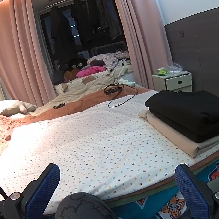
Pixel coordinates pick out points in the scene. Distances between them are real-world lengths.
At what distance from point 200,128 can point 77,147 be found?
23.90 inches

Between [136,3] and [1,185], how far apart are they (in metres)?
2.739

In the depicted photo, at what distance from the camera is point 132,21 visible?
6.864 feet

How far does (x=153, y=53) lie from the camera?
89.55 inches

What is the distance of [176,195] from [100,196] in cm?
29.7

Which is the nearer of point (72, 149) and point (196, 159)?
point (196, 159)

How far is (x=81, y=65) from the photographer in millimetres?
2683

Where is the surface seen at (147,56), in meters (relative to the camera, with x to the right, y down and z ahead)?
(0.600, -0.862, 2.276)

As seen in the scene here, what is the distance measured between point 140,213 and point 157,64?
89.30 inches

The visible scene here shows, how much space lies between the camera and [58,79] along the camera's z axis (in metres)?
2.572

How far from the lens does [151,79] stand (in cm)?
235.4

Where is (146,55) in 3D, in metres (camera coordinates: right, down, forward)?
(0.581, -0.875, 2.258)

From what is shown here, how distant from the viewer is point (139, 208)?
1.533ft

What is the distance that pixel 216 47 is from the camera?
1.213 meters

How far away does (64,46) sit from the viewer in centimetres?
239.3

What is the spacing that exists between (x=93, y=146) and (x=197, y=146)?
0.497m

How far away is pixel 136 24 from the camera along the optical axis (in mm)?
2098

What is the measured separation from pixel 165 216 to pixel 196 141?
0.332 m

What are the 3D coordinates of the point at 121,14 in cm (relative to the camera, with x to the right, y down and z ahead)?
(16.9, -149.8, 202.8)
